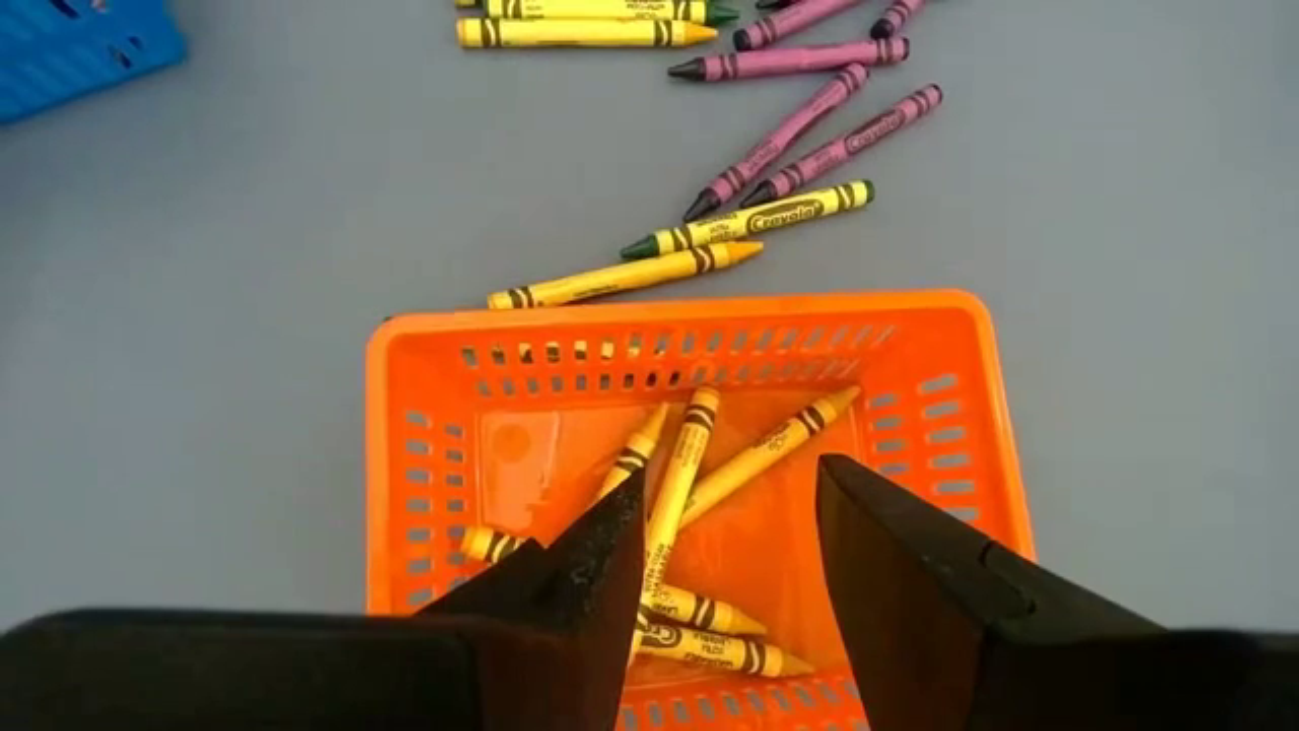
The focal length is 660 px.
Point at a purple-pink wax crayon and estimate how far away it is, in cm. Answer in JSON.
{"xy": [922, 100], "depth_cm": 24.0}
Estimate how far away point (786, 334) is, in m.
0.173
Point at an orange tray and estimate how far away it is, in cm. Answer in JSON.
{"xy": [512, 394], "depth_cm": 19.4}
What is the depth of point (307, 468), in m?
0.195
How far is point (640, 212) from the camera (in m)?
0.224
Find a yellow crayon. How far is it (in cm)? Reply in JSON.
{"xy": [634, 275], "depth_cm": 21.1}
